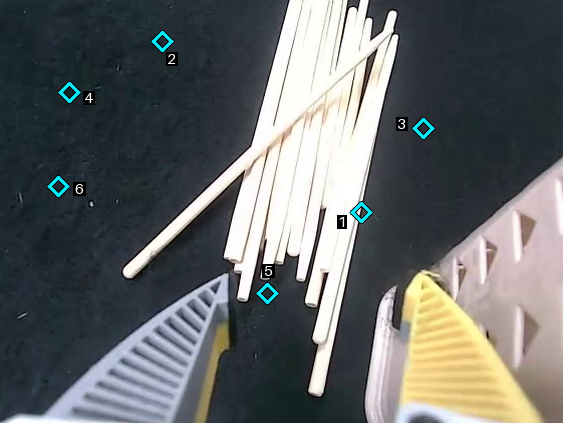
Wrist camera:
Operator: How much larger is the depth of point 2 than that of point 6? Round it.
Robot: 2 inches.
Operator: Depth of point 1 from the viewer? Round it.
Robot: 9 inches.
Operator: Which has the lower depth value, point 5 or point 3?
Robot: Point 5.
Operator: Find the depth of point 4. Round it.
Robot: 9 inches.
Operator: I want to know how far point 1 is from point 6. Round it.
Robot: 6 inches.
